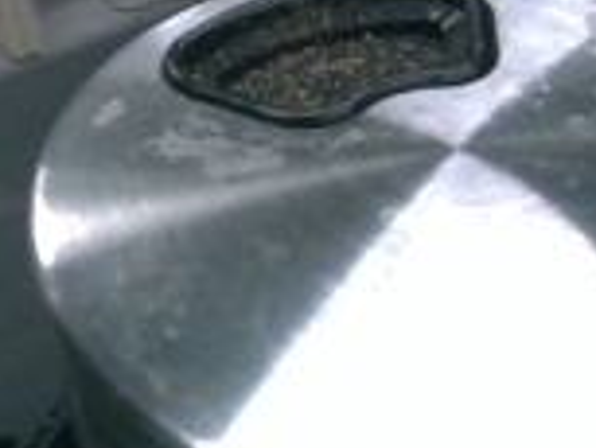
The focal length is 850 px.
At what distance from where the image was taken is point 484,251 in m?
0.061

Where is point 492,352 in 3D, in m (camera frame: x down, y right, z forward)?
(0.009, 0.013, 0.055)

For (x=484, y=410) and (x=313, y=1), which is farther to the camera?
(x=313, y=1)

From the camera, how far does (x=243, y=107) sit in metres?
0.072

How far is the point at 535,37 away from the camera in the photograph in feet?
0.266

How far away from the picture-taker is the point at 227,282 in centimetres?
5.9

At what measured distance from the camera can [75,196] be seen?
0.065 meters

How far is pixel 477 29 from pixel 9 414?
2.23 inches

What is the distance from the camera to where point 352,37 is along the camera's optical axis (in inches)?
3.20

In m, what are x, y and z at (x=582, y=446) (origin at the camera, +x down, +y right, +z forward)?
(0.014, 0.017, 0.051)

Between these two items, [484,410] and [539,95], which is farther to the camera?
[539,95]

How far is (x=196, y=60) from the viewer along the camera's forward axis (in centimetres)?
7.8

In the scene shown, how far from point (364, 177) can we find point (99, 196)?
0.020 m

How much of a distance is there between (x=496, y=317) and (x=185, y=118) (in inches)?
1.23

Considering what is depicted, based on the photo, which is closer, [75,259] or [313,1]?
[75,259]

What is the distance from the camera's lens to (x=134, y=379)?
0.054 meters

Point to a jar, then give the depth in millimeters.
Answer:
(469, 352), 55 millimeters
